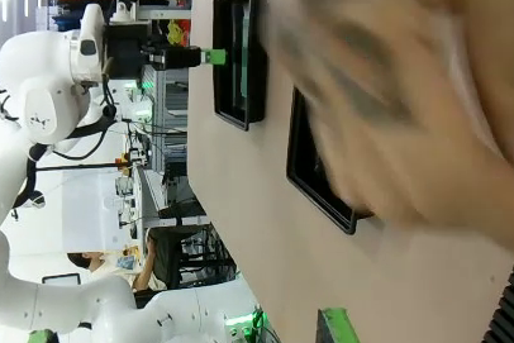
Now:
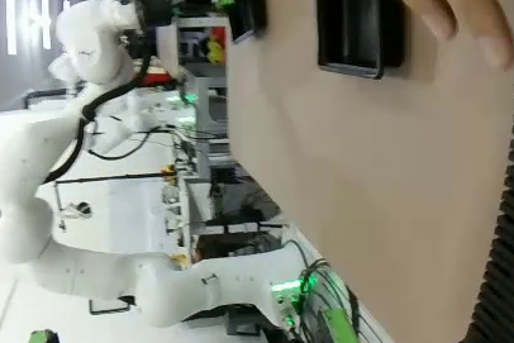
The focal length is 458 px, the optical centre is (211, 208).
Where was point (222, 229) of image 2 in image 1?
[175, 221]
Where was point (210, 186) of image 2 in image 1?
[164, 175]
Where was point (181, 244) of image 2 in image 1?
[134, 236]
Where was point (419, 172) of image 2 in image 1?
[376, 320]
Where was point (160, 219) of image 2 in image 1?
[113, 212]
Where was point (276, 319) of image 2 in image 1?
out of view
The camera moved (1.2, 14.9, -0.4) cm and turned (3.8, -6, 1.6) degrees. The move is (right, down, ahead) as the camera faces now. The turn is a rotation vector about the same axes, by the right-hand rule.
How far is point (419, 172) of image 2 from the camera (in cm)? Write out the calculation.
In image 1: (376, 320)
Lens distortion: too large to triangulate
Depth by eye ~ 35.9 cm
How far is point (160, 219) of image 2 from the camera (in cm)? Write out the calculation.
In image 1: (113, 212)
Lens distortion: small
Without the rotation = (113, 212) rotated by (-3.8, 6, -1.6) degrees = (163, 244)
Shift in y = 244 - 219 = 25 px
Pixels from centre = 244 - 208 = 36 px
Depth = (focal length * move down - pixels from centre * move ahead) / shift = (458 * 14.9 - 36 * (-0.4)) / 25 = (6824.2 - (-14.4)) / 25 = 6838.6 / 25 = 273.5 cm
